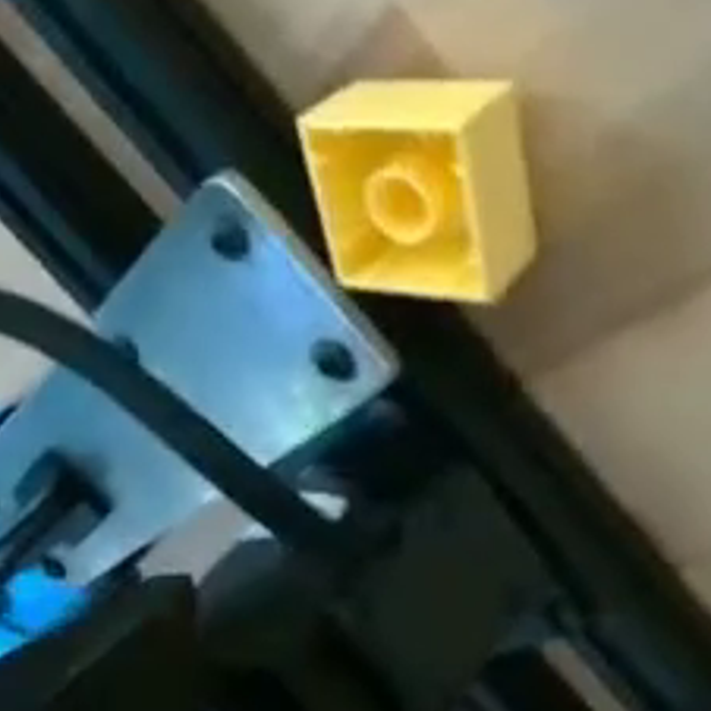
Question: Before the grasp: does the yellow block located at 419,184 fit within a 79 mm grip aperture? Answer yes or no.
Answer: Yes

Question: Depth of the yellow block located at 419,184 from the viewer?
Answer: It's 0.166 m away.

